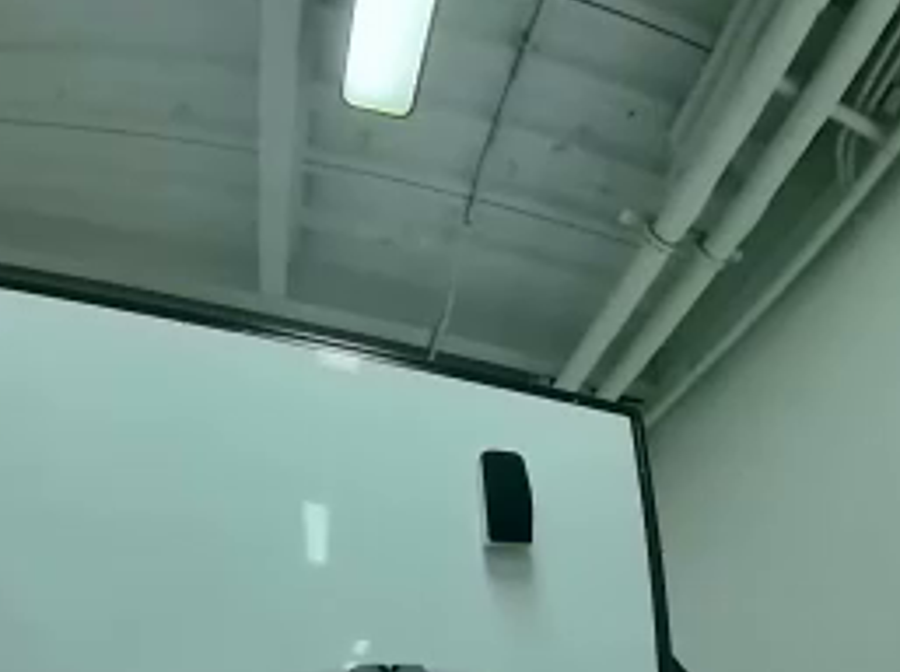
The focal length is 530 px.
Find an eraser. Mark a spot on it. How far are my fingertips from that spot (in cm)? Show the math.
Where the fingertips would meet: at (361, 649), depth ≈ 10.7 cm
Eraser: at (509, 495), depth ≈ 58.5 cm
Ahead = object depth - fingertip depth = 58.5 - 10.7 = 47.8 cm
Right of the fingertips ≈ 13.7 cm
Down from the fingertips ≈ 5.3 cm
Straight-line distance = sqrt(ahead^2 + right^2 + down^2) = sqrt(47.8^2 + 13.7^2 + 5.3^2) = 50.0 cm
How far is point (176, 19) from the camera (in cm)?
138.1
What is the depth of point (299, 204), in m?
1.920
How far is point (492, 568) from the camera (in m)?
0.567
